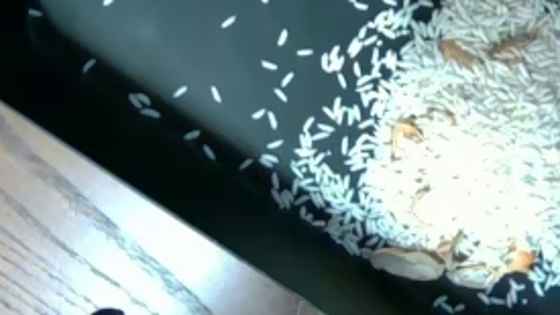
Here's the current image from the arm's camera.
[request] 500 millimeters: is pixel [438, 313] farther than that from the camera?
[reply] no
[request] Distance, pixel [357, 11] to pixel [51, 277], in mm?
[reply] 160 millimeters
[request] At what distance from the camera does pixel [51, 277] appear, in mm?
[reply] 278 millimeters
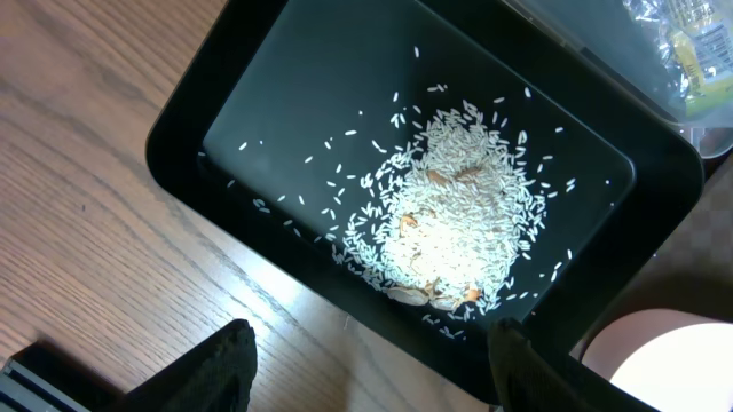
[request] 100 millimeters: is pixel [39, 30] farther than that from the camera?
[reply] yes
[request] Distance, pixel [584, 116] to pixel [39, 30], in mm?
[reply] 354 millimeters
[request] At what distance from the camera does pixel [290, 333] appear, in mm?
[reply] 266 millimeters
